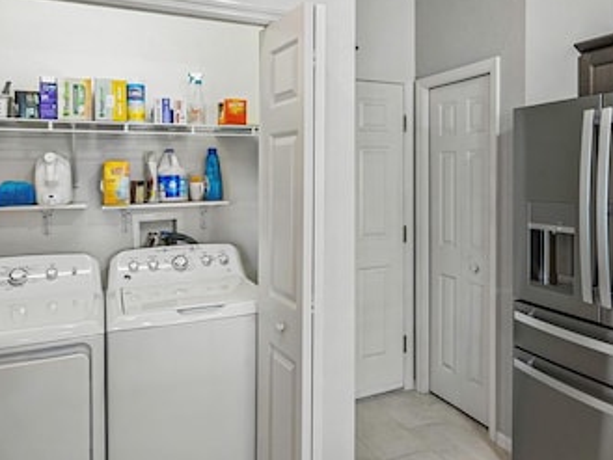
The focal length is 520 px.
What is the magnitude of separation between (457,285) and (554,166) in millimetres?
1217

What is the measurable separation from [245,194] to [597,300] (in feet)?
5.81

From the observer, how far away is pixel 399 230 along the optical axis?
3511 millimetres

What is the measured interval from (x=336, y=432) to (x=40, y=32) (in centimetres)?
232

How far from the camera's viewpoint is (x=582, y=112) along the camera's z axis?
2061 millimetres

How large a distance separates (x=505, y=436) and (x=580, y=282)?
115 centimetres

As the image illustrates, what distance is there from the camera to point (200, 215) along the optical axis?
111 inches

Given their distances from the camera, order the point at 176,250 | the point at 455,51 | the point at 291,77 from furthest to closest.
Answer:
1. the point at 455,51
2. the point at 176,250
3. the point at 291,77

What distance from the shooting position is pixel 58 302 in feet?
6.96

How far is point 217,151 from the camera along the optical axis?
280 cm

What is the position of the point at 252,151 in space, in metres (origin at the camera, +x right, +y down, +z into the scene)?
(-0.30, -0.45, 2.90)

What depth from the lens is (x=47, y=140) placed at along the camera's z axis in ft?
8.23

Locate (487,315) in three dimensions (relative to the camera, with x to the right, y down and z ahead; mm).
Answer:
(1038, 481, 2993)

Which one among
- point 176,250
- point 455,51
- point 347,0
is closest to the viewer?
point 347,0

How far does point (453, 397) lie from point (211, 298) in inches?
76.5

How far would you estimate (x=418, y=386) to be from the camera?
11.9 ft

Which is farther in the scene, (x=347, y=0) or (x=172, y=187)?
(x=172, y=187)

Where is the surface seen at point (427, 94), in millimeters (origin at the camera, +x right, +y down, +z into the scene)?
(806, -911, 3370)

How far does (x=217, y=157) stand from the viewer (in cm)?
277

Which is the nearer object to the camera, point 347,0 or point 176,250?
point 347,0

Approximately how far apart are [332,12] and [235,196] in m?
1.16

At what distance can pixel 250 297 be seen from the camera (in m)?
2.22
